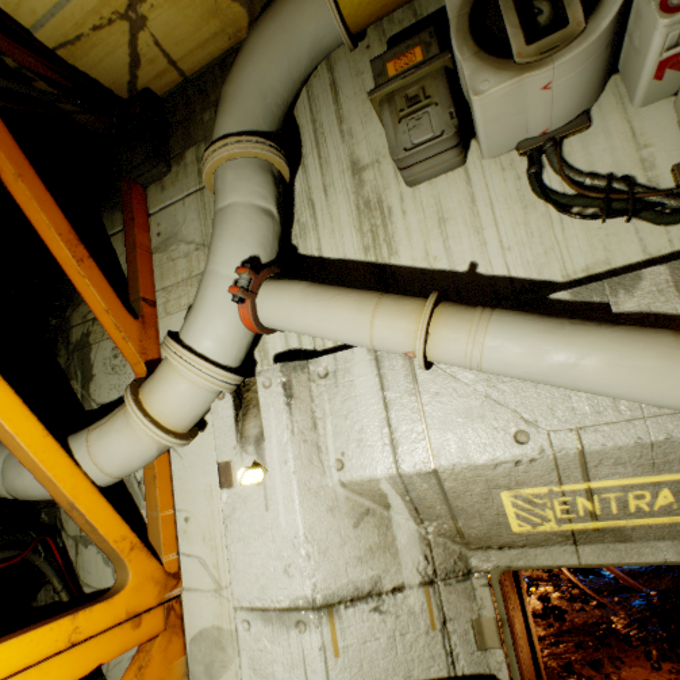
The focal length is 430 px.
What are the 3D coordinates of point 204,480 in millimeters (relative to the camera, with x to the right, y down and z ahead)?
(-1156, 1203, 3526)

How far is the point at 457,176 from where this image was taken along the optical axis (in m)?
3.14

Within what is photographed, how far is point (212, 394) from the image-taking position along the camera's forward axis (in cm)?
302

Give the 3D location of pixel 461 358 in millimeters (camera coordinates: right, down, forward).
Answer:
(646, 111, 2370)

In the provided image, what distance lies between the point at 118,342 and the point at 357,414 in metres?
2.29

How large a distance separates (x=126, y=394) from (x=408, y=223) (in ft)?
7.67

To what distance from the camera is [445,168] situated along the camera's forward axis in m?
3.12

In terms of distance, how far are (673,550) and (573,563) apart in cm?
51

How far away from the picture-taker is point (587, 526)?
2557 mm

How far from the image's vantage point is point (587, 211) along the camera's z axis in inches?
109

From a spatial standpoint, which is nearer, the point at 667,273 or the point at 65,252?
the point at 667,273

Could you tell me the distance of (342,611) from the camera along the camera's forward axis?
2571 millimetres

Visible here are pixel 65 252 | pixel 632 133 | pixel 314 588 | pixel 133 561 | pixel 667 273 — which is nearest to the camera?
pixel 667 273

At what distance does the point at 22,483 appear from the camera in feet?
10.00

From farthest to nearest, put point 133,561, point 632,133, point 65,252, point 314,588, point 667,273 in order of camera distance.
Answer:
point 65,252 > point 133,561 > point 632,133 > point 314,588 > point 667,273

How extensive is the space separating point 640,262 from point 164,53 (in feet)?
13.8

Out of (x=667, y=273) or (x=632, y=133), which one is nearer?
(x=667, y=273)

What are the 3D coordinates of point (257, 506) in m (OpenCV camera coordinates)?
(-0.56, 1.13, 2.81)

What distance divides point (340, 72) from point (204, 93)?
1.45m

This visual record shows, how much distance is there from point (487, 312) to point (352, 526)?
1.57 metres

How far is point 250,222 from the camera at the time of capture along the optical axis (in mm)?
3000

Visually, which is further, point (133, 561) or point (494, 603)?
point (133, 561)

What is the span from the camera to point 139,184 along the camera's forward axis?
4356mm
